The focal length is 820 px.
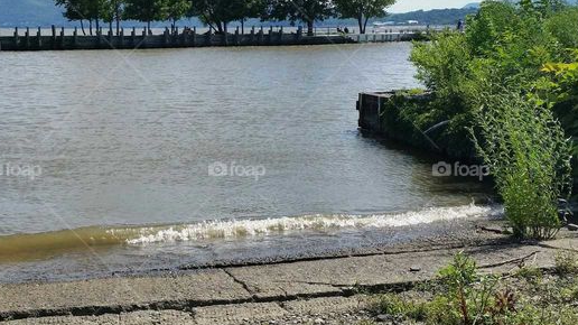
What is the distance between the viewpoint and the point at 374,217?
1212 cm

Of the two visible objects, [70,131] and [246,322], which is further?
[70,131]

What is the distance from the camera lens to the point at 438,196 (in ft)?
45.9

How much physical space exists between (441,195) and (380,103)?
317 inches

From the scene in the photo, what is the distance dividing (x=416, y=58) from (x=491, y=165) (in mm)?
11459

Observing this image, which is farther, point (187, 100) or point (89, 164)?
point (187, 100)

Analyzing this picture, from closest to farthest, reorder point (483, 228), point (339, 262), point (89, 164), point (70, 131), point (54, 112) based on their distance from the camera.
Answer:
point (339, 262), point (483, 228), point (89, 164), point (70, 131), point (54, 112)

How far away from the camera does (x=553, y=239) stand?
9417 mm

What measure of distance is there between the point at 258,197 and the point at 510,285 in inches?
273

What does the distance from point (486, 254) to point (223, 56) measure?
6414 centimetres

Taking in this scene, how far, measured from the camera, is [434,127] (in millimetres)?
18313

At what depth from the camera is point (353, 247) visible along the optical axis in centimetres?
1027

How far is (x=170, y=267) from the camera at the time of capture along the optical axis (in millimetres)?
9316

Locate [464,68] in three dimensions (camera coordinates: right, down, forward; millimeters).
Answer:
(4022, -2165, 19323)

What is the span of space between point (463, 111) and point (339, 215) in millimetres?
6709

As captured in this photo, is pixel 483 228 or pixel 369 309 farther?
pixel 483 228

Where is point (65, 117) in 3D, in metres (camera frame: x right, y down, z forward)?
(-6.71, -1.36, 24.18)

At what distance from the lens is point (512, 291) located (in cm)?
637

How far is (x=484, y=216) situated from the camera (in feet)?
39.7

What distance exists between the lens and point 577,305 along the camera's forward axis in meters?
6.32

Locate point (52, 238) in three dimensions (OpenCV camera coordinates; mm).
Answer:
(-3143, 1007, 10701)

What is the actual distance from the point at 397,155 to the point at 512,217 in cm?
937

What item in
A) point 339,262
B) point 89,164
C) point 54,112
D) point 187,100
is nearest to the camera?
point 339,262
